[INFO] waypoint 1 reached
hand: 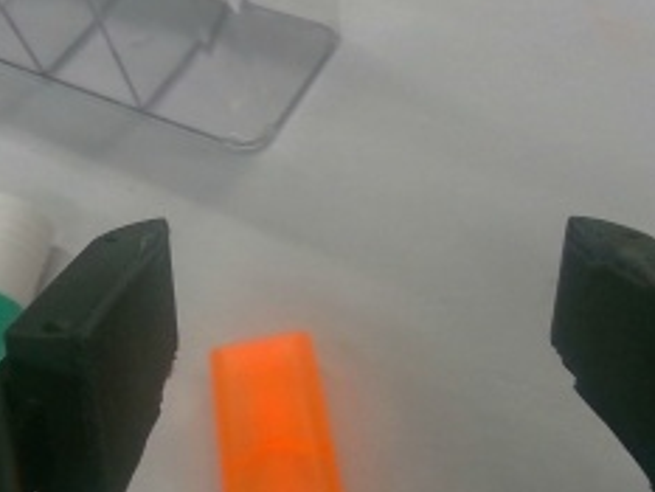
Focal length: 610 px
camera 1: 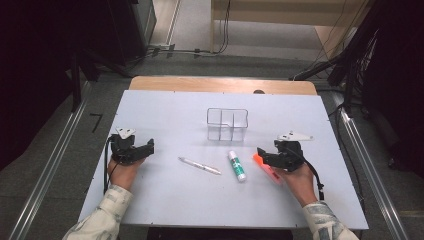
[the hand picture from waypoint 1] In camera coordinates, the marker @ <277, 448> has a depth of 13 cm.
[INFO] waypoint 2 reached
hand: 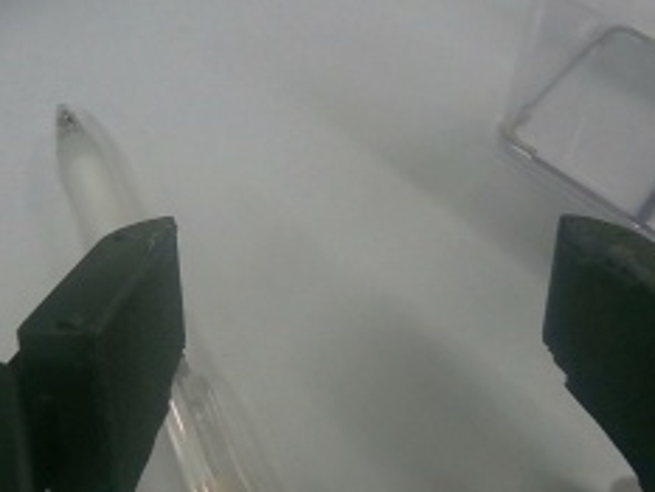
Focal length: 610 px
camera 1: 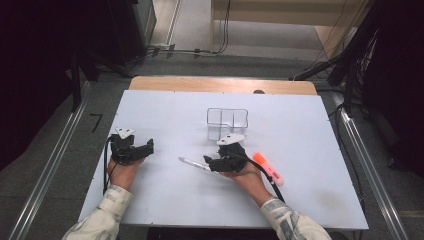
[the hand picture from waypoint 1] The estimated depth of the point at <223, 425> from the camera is 13 cm.
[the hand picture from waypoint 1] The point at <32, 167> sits 19 cm from the camera.
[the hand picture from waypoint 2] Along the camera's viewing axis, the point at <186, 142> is 17 cm out.
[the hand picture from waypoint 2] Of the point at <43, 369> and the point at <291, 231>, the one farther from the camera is the point at <291, 231>.
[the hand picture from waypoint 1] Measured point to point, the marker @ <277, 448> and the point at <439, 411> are 4 cm apart.
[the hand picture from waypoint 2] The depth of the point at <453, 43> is 18 cm.
